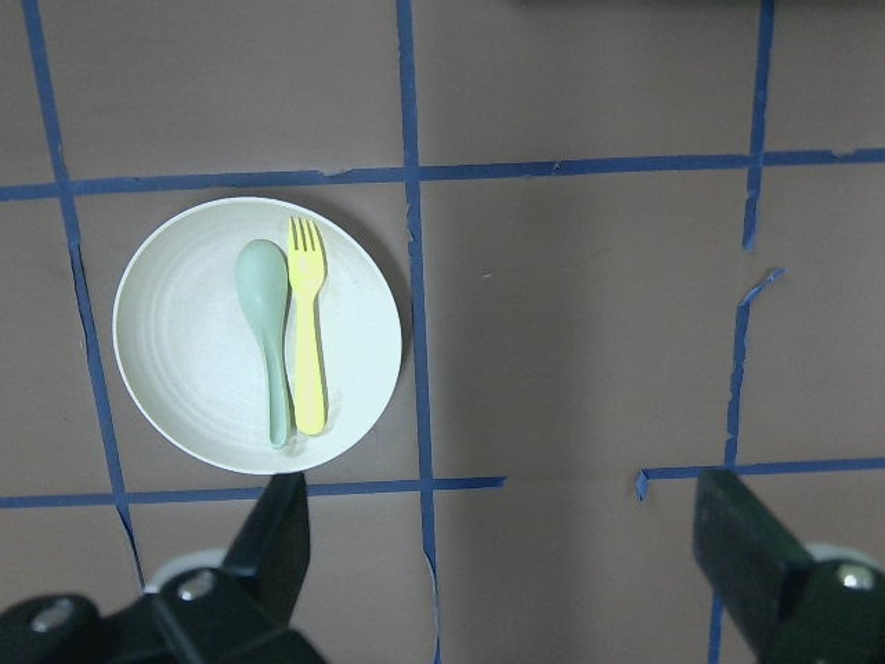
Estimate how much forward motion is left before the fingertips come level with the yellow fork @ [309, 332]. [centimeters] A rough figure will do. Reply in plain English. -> The approach-axis offset between the TCP and the yellow fork @ [309, 332] is 30 cm.
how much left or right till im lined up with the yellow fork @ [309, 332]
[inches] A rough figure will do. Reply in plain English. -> Lining my fingers up with the yellow fork @ [309, 332] takes a sideways move of 5 in left.
